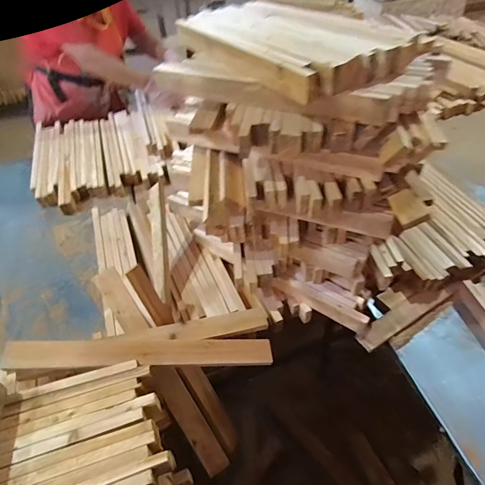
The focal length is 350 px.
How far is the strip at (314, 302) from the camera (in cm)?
80.5
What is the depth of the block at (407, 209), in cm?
65.5
